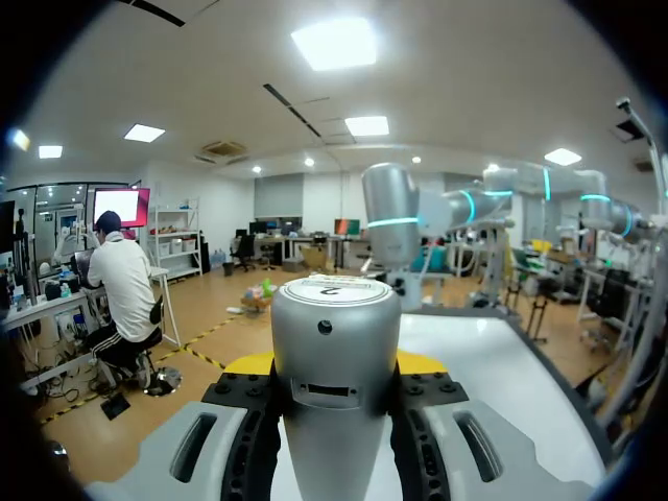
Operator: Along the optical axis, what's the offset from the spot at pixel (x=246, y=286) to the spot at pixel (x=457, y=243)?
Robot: 0.68 meters
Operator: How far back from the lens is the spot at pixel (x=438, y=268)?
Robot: 1.60 meters
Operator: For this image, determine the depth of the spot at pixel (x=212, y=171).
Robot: 4.53 meters
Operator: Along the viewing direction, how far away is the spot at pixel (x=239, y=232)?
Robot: 5.64 meters
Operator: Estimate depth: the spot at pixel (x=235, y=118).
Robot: 2.39 meters
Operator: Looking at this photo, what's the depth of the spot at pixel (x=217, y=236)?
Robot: 4.96 meters
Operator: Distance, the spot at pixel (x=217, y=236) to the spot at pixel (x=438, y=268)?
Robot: 5.14 meters
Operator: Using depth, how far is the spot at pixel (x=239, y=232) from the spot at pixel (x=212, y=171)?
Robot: 1.85 meters
